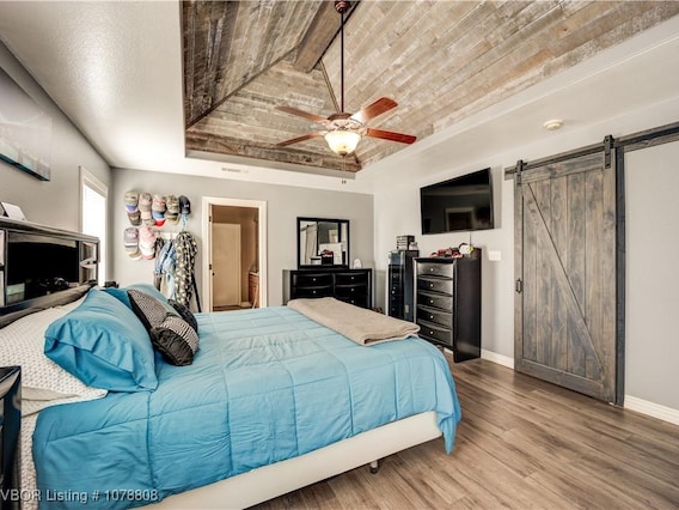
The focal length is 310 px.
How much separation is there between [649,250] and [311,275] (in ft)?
13.2

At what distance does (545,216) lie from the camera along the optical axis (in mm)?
3063

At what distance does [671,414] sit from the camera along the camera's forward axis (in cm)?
225

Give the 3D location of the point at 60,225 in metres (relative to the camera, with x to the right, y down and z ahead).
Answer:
(-2.14, -0.23, 2.52)

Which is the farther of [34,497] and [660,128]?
[660,128]

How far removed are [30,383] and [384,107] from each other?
2307mm

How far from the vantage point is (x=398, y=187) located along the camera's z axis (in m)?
5.42

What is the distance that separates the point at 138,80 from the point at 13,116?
2.35 feet

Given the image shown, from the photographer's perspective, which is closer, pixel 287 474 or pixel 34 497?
pixel 34 497

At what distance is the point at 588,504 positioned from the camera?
1538 millimetres

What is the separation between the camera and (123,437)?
126 centimetres

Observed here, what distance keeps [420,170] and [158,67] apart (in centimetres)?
329

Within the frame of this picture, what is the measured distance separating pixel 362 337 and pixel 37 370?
1501 mm

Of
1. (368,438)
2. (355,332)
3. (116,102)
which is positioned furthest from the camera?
(116,102)

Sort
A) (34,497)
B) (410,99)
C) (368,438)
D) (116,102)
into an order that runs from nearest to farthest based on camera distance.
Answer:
(34,497) → (368,438) → (116,102) → (410,99)

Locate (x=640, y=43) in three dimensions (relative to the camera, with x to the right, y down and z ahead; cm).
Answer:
(182, -128, 178)

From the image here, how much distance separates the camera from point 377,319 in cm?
249

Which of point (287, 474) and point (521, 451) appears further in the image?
point (521, 451)

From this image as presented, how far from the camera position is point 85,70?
2.06 m

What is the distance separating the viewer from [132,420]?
1288 millimetres

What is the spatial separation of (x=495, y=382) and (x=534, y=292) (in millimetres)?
1018

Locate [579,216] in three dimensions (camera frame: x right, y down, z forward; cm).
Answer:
(225, -36, 279)

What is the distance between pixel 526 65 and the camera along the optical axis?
2.54m
